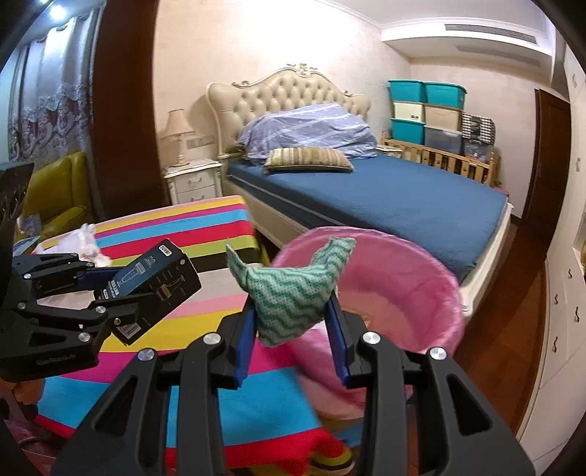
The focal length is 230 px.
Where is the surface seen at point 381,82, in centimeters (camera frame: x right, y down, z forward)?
(133.4, -238.7, 259.6)

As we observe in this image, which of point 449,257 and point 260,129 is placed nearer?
point 449,257

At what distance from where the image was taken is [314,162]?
1321 millimetres

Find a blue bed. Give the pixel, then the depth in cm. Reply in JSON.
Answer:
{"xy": [366, 193], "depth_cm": 98.3}

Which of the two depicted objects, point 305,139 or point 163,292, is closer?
point 163,292

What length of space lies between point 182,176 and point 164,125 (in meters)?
0.591

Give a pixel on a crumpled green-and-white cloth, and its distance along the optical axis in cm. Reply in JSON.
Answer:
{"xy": [289, 286], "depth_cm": 10.0}

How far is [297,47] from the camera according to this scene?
1.827 m

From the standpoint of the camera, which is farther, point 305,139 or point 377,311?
point 305,139

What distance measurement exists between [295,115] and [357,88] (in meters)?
1.514

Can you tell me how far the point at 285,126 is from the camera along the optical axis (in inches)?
64.43

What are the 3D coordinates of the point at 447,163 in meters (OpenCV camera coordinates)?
(2.030, -1.007, 2.331)

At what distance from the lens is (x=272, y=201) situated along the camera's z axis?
1.313 m

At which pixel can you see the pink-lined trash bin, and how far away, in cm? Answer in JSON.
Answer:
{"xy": [410, 279], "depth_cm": 30.6}

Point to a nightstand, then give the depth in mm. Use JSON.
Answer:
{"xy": [193, 179], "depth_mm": 1604}

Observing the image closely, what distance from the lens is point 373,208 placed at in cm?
82.9

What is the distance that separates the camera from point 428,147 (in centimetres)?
252.0

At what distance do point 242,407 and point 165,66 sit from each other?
232.9 cm

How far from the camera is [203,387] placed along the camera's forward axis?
5.2 cm

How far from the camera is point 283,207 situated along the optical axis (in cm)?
122.5

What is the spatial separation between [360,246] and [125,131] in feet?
2.944
